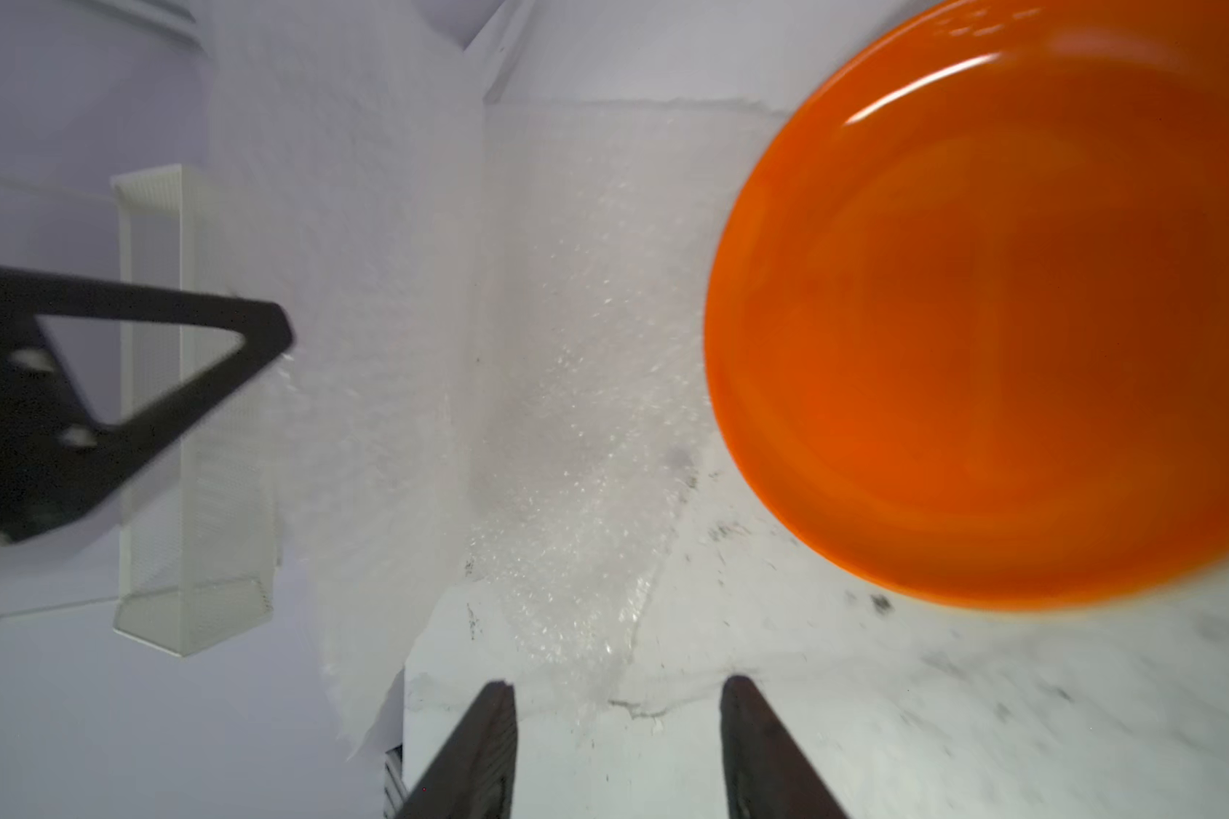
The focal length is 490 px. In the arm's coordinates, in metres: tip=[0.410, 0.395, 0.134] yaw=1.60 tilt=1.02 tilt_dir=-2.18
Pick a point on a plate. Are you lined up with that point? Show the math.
Plate: at (1017, 303)
Going straight down, the gripper lands at: (889, 609)
Offset right in the image ≈ 0.041 m
Offset up in the image ≈ 0.086 m
Image right, in the arm's axes = (cos(yaw), sin(yaw)) = (cos(1.60), sin(1.60)) = (-0.029, 1.000)
Image up, in the arm's axes = (-sin(yaw), cos(yaw)) = (-1.000, -0.029)
Move = offset right × image right + offset up × image up = 0.041 × (-0.029, 1.000) + 0.086 × (-1.000, -0.029) = (-0.087, 0.039) m
Target = tip + move = (0.410, 0.395) + (-0.087, 0.039) = (0.323, 0.434) m
Distance to move = √((-0.087)² + 0.039²) = 0.095 m
Lined up (within 0.02 m)? 0.095 ≥ 0.02, so no
